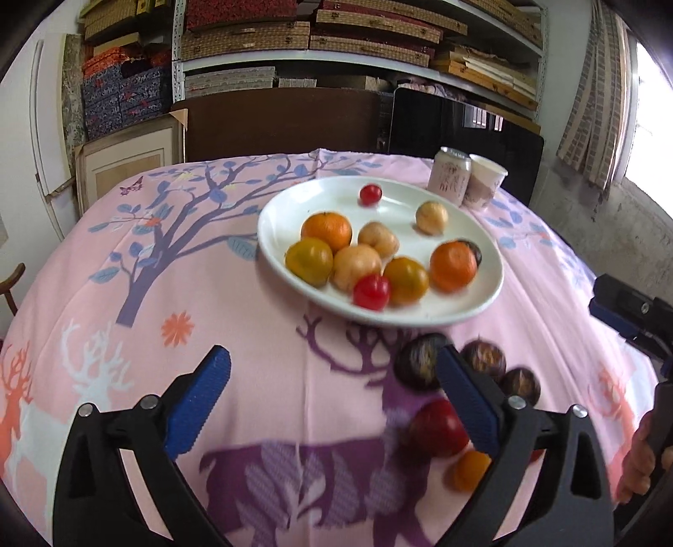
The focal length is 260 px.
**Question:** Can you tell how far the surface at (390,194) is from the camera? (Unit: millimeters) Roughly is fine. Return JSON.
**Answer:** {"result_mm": 345}

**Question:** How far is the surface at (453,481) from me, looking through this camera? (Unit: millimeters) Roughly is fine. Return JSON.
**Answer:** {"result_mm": 110}

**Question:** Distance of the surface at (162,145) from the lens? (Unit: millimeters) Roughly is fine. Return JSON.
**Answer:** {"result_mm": 798}

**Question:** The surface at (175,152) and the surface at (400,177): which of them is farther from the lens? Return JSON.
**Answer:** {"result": "surface at (175,152)"}

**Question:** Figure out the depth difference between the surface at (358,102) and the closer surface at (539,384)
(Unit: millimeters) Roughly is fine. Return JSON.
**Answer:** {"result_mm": 764}

